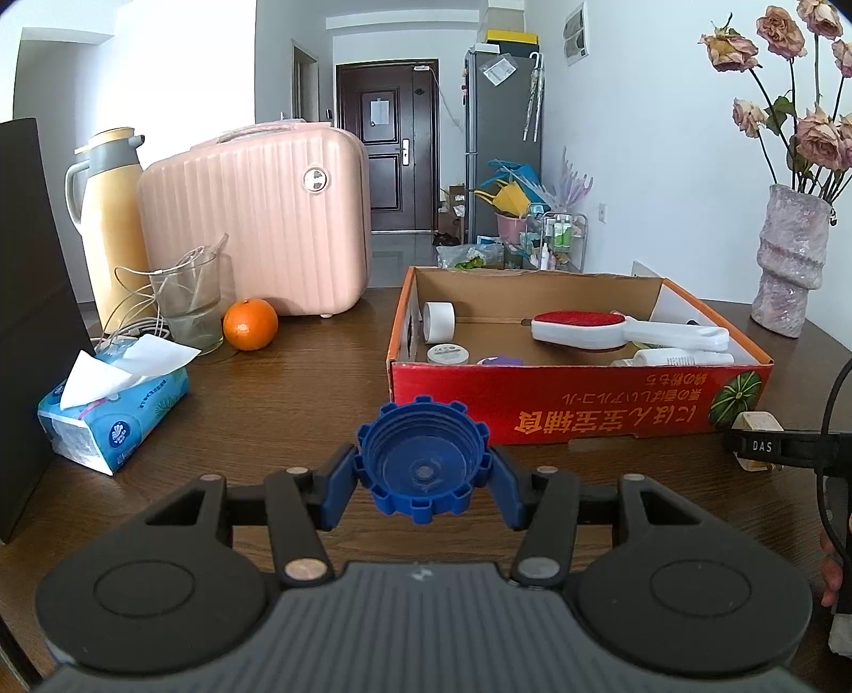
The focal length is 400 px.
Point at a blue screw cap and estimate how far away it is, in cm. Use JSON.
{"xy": [424, 456], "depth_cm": 14.6}
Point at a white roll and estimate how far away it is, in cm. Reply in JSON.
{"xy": [439, 316], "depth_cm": 40.4}
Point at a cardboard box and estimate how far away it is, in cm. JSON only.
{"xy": [566, 393], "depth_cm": 26.0}
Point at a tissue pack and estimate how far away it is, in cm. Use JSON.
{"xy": [99, 434], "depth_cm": 22.4}
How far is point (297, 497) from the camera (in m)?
0.086
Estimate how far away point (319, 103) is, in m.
3.422
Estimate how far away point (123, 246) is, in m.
0.435
